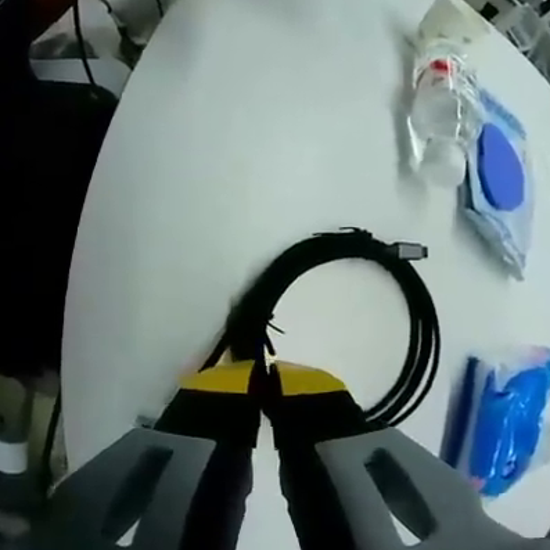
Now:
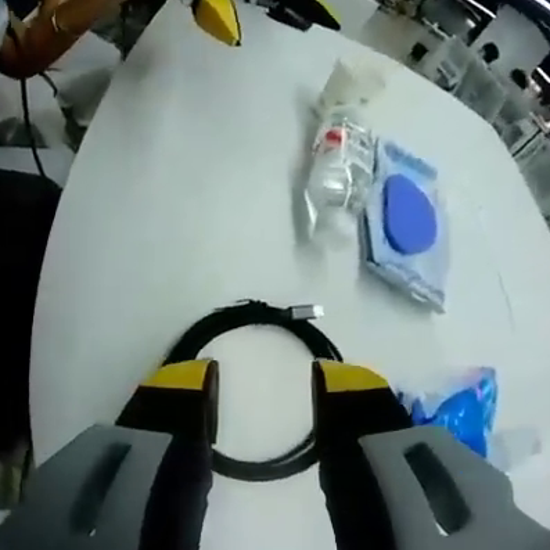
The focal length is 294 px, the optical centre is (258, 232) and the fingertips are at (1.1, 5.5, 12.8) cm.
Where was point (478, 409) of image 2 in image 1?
[543, 391]
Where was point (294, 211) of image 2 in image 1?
[398, 142]
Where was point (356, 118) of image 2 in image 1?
[461, 55]
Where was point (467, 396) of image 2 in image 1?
[534, 376]
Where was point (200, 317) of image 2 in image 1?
[291, 244]
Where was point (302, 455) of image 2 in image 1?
[389, 408]
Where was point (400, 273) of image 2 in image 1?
[496, 226]
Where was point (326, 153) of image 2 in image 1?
[434, 83]
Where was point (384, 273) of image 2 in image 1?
[482, 224]
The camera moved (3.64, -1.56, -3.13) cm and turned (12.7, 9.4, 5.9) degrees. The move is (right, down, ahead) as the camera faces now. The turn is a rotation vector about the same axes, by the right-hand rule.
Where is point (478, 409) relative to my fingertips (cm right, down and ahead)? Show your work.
In image 1: (543, 391)
Lens distortion: too large to triangulate
Depth ≈ 15.6 cm
Right of the camera ≈ 18.0 cm
Down from the camera ≈ 14.6 cm
Offset = (right, down, depth) - fingertips = (18.0, 14.6, 15.6) - (1.1, 5.5, 12.8) = (16.9, 9.1, 2.8) cm
If I closed now, would that point be between the fingertips? no
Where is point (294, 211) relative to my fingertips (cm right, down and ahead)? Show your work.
In image 1: (398, 142)
Lens distortion: too large to triangulate
Depth ≈ 27.1 cm
Right of the camera = (x - centre x) × depth / focal length = (294 - 258) × 27.1 / 294 = 3.3 cm
Down from the camera = (y - centre y) × depth / focal length = (211 - 232) × 27.1 / 294 = -1.9 cm
Offset = (right, down, depth) - fingertips = (3.3, -1.9, 27.1) - (1.1, 5.5, 12.8) = (2.2, -7.4, 14.3) cm
If I closed now, would that point be between the fingertips? no
